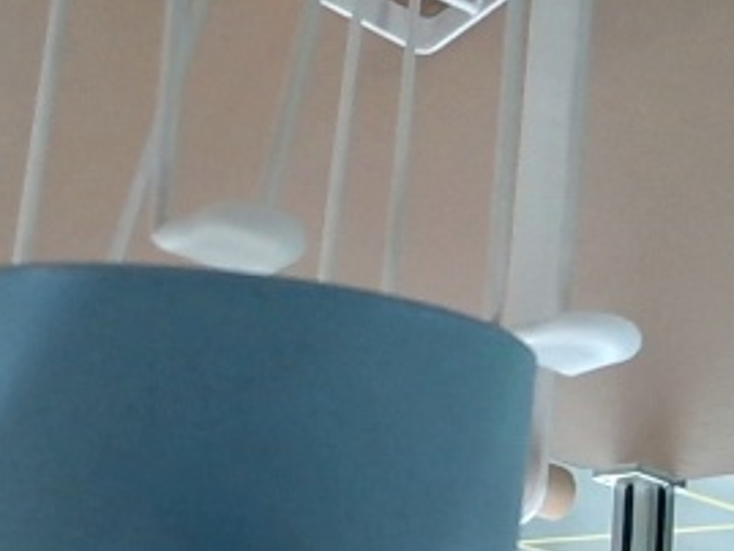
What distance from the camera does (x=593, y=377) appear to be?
2.315 ft

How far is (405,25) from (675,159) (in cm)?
14.1

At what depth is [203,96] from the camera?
42.1 cm

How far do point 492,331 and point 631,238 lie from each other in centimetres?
41.0

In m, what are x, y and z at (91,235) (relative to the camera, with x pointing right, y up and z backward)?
(-0.147, 0.021, -0.556)

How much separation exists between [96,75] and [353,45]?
123 mm

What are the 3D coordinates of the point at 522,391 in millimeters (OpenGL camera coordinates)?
(17, -13, -122)

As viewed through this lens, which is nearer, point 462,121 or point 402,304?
point 402,304

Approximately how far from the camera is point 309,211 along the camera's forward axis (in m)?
0.49

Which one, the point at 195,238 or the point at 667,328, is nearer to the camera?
the point at 195,238

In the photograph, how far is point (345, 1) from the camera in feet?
1.15

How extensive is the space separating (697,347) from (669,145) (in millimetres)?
237

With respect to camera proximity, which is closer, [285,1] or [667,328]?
[285,1]

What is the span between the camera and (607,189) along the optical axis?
18.43 inches

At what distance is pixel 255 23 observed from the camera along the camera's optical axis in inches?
14.73

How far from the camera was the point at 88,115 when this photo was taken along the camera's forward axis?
0.44 meters

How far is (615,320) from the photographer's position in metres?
0.20
